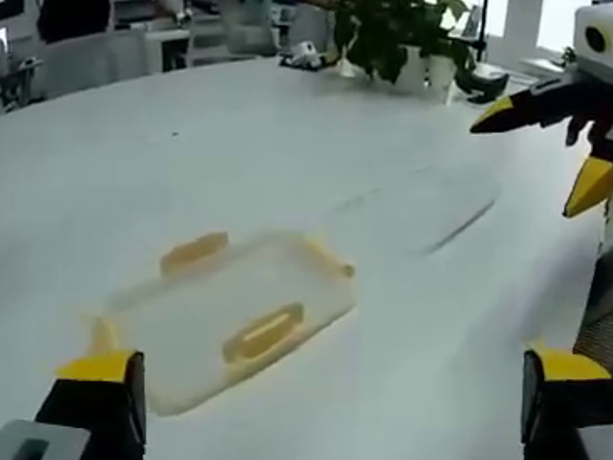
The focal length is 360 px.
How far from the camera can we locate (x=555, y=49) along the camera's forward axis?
155.67 inches

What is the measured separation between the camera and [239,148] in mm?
504

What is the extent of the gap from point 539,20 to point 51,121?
6074 mm

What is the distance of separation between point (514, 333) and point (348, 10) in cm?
80.0

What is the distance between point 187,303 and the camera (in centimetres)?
26.0

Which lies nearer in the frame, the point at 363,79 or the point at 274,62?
the point at 363,79

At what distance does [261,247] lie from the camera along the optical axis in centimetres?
31.7

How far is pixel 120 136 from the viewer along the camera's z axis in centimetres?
54.4

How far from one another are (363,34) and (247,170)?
1.764ft

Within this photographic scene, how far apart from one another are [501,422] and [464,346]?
0.217 ft

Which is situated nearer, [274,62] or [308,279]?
[308,279]

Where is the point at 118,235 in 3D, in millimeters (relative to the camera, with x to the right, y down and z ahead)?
(-189, 10, 322)

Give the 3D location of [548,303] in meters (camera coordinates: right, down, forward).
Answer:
(0.207, 0.071, 0.255)

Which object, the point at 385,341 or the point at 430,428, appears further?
the point at 385,341

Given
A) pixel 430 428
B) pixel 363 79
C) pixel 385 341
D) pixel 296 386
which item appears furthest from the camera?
pixel 363 79

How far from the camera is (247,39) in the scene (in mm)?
2158

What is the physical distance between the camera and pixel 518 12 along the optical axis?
408.8 cm

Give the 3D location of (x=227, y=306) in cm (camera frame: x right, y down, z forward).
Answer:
(-6.0, 5.8, 25.9)

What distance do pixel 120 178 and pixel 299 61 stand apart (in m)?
0.821

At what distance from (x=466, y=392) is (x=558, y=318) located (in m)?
0.119

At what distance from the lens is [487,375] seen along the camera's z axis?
0.205 m

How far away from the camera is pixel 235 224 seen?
34.8cm

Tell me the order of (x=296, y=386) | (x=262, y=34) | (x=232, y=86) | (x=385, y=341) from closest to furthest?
(x=296, y=386) < (x=385, y=341) < (x=232, y=86) < (x=262, y=34)
